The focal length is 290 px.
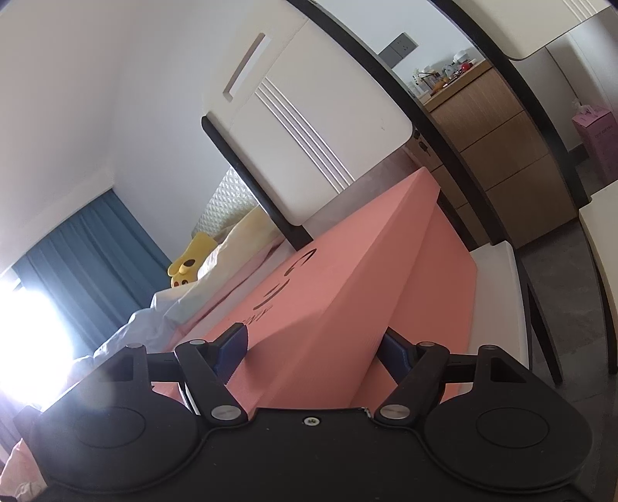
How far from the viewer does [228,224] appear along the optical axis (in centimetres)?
181.4

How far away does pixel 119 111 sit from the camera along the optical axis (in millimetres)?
1858

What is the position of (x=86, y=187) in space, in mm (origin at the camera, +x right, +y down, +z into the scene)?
(-2505, -784, 2374)

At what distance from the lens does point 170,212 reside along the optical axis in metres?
2.299

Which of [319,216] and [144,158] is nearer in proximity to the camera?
[319,216]

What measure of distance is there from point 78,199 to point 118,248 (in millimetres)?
749

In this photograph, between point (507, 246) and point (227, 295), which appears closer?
point (507, 246)

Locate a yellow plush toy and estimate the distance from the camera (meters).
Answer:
(189, 265), 1.285 meters

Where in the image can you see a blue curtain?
[97, 247]

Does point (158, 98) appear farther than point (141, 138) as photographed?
No

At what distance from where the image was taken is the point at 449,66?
80.9 cm

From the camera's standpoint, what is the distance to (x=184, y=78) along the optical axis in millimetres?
1405

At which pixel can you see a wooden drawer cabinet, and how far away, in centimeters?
(498, 155), 63.1 centimeters

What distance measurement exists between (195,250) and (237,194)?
0.420 metres

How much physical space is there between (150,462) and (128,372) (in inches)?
1.80

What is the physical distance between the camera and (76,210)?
2267 millimetres

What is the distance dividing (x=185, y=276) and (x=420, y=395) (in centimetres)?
137.4

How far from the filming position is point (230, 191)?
1645 mm

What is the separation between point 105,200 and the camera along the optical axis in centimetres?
257.4

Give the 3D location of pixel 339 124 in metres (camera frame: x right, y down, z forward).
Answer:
(0.036, -0.186, 0.369)
